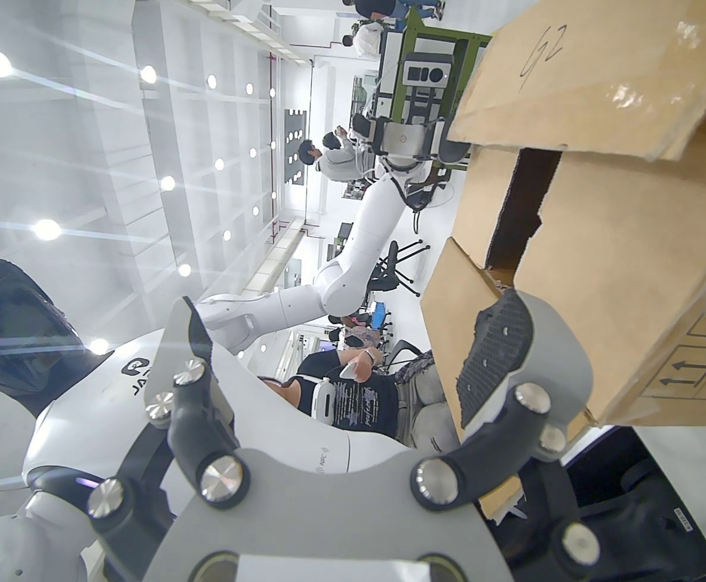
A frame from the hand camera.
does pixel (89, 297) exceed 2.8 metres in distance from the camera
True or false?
true

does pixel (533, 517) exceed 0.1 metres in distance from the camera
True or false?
false

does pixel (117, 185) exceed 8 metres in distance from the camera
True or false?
false

